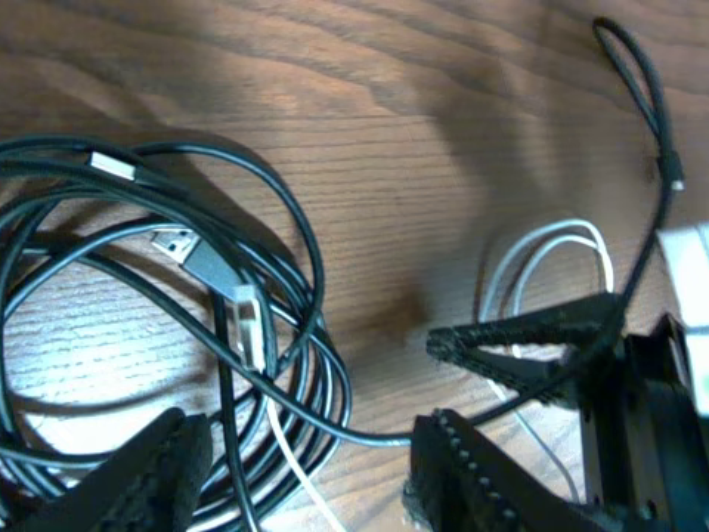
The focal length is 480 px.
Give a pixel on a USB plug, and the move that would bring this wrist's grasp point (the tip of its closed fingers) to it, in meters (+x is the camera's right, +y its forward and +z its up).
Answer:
(175, 241), offset (-0.051, 0.063, 0.042)

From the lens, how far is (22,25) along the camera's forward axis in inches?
4.92

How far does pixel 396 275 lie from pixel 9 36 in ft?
0.545

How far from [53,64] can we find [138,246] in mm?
59

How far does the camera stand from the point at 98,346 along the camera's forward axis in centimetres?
15.2

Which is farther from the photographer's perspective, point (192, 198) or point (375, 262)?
point (375, 262)

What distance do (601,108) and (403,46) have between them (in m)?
0.152

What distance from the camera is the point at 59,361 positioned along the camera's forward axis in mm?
146

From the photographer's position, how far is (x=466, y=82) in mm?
226

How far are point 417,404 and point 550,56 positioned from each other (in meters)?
0.192

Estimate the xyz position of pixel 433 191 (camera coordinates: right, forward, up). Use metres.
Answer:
(0.036, 0.227, 0.035)

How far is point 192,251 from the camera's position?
155 millimetres

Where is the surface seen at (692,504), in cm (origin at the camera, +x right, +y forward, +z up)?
(9.9, 15.0, -7.0)

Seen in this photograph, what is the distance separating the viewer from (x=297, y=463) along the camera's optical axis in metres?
0.198

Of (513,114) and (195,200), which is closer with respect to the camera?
(195,200)

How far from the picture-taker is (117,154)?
13.7cm

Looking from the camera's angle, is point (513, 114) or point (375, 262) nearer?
point (375, 262)

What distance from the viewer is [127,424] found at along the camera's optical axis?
16.3cm
